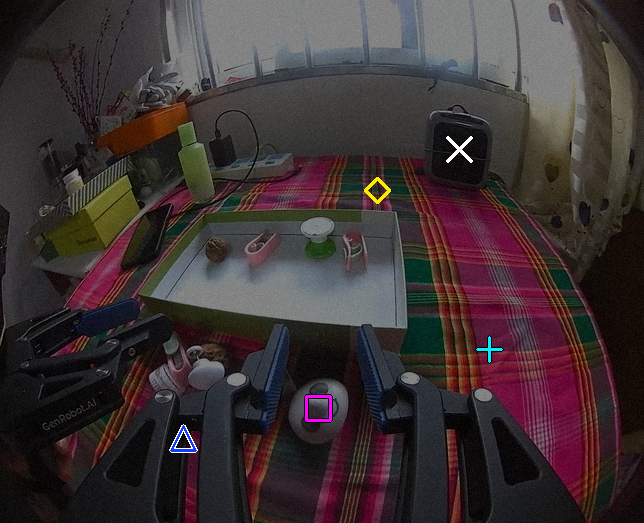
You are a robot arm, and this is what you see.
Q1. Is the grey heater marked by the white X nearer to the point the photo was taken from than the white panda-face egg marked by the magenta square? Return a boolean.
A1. false

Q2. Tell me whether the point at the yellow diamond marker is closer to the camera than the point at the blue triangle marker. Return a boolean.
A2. false

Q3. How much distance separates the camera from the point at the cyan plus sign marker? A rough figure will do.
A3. approximately 16 centimeters

